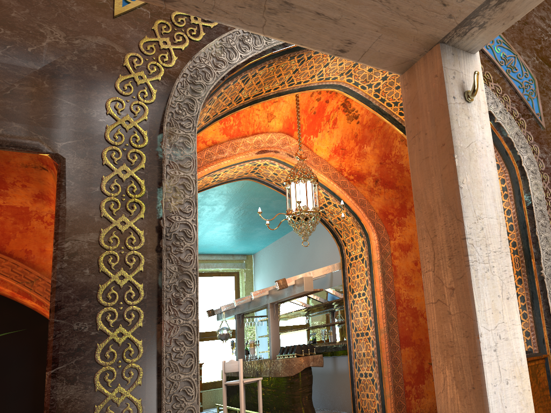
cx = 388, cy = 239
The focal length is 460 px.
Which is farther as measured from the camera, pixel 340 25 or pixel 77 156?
pixel 77 156

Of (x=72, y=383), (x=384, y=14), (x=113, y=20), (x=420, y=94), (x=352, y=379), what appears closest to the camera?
(x=384, y=14)

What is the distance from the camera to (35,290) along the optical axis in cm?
509

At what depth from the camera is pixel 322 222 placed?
8661 mm

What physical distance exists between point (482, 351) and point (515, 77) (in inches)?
199

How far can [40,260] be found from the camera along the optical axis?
5214mm

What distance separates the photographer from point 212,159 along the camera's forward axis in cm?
657

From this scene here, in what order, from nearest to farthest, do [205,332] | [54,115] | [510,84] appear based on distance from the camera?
[54,115] → [510,84] → [205,332]

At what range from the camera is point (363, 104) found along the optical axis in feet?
18.7

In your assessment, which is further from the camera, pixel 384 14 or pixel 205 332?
pixel 205 332

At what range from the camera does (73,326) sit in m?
2.63

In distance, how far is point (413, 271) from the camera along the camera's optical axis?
324 inches

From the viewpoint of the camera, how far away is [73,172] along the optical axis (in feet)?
9.18

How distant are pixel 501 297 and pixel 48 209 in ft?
19.0

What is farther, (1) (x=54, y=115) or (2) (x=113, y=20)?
(2) (x=113, y=20)

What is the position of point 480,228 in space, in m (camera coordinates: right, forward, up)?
(0.33, 1.59, 0.04)

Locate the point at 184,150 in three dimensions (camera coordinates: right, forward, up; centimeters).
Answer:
(-138, 311, 60)

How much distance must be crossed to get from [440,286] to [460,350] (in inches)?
9.2

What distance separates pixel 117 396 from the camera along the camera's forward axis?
105 inches

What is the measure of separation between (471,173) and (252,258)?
1380 cm

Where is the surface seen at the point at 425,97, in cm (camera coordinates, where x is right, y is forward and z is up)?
(14, 175, 54)

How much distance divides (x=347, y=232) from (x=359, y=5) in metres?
6.96

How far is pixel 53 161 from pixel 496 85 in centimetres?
448
